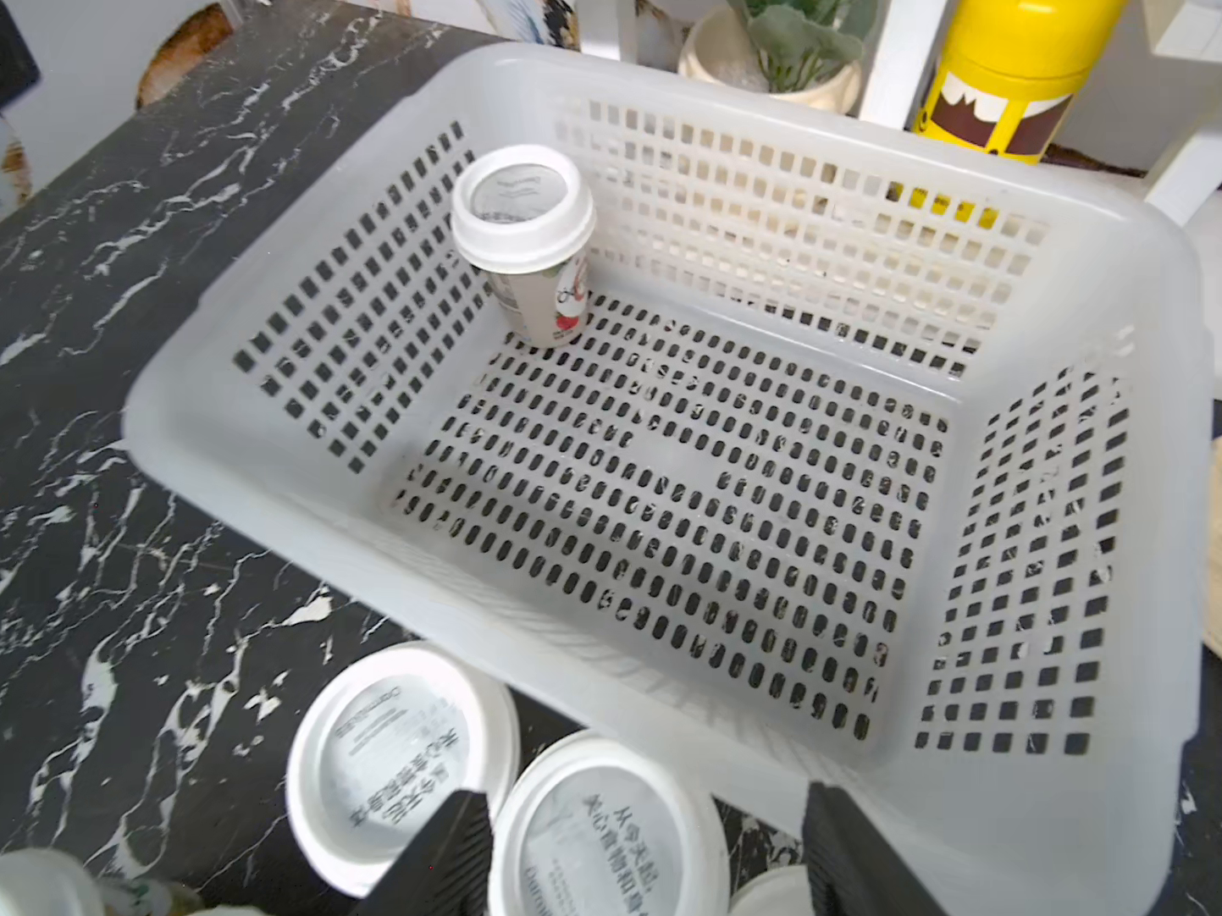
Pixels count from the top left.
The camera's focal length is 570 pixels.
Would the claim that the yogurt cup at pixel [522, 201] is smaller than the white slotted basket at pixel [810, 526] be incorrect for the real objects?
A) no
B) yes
A)
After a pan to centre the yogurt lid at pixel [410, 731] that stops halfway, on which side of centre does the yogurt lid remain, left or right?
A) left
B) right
A)
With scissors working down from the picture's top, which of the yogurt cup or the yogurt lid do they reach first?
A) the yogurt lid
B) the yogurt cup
B)
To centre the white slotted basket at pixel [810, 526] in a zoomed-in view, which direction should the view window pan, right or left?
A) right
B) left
A)
